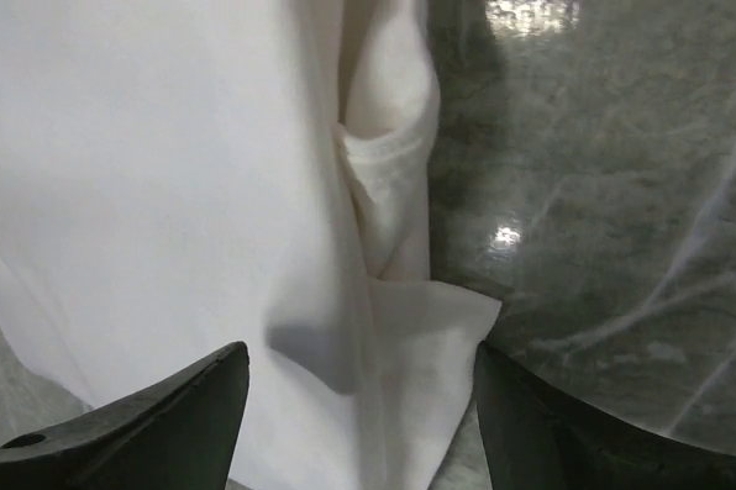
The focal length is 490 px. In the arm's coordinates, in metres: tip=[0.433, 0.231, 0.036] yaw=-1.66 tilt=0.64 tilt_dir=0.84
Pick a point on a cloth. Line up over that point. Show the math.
Cloth: at (200, 179)
Where the gripper would land: (359, 354)
Gap right in the image ≈ -0.046 m
Gap up in the image ≈ 0.050 m
Image right, in the arm's axes = (cos(yaw), sin(yaw)) = (cos(-1.66), sin(-1.66)) = (-0.089, -0.996)
Image up, in the arm's axes = (-sin(yaw), cos(yaw)) = (0.996, -0.089)
Move = gap right × image right + gap up × image up = -0.046 × (-0.089, -0.996) + 0.050 × (0.996, -0.089) = (0.054, 0.041) m
New position = tip + move = (0.433, 0.231) + (0.054, 0.041) = (0.487, 0.272) m
Length of the move = √(0.054² + 0.041²) = 0.068 m
Lined up before moving (within 0.02 m)? 0.068 ≥ 0.02, so no
